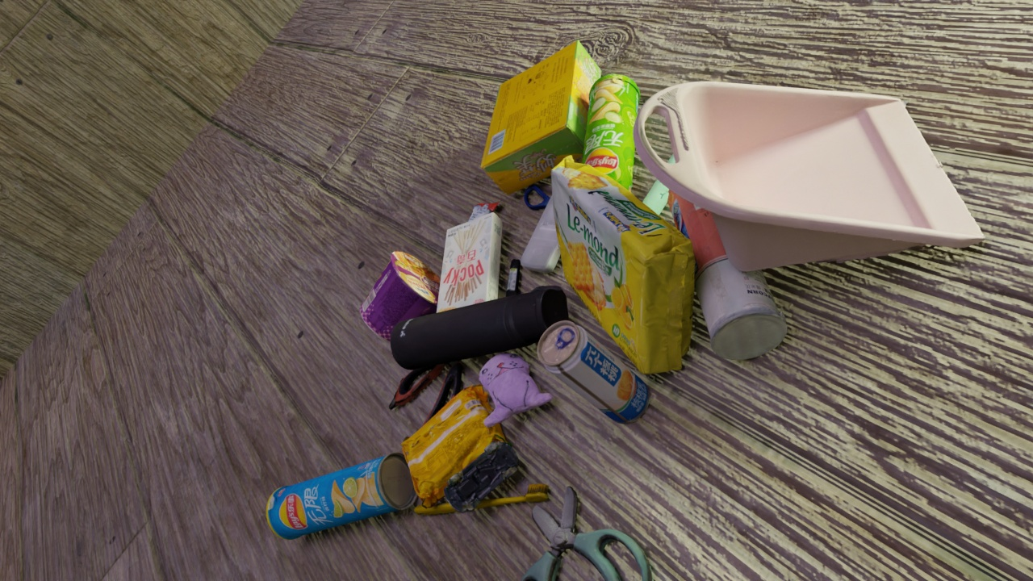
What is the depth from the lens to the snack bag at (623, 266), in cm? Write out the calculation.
Opposite edges: (551, 173), (690, 340)
Real span parallel to the image plane ≈ 23.6 cm
Span in pixels = √((690 − 551)² + (340 − 173)²) = 217 px
Focal length ≈ 740 px
Depth = focal length × real span ÷ span in pixels = 740 × 23.6 ÷ 217 = 80.5 cm
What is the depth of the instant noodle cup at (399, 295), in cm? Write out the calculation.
Opposite edges: (422, 261), (379, 336)
Real span parallel to the image plane ≈ 12.5 cm
Span in pixels = √((422 − 379)² + (336 − 261)²) = 86 px
Depth = focal length × real span ÷ span in pixels = 740 × 12.5 ÷ 86 = 107.6 cm
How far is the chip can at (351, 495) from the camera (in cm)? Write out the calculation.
Opposite edges: (266, 517), (411, 477)
Real span parallel to the image plane ≈ 19.2 cm
Span in pixels = √((411 − 266)² + (517 − 477)²) = 150 px
Depth = focal length × real span ÷ span in pixels = 740 × 19.2 ÷ 150 = 94.7 cm
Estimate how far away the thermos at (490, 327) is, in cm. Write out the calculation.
Opposite edges: (391, 352), (567, 308)
Real span parallel to the image plane ≈ 23.1 cm
Span in pixels = √((567 − 391)² + (352 − 308)²) = 181 px
Depth = focal length × real span ÷ span in pixels = 740 × 23.1 ÷ 181 = 94.4 cm
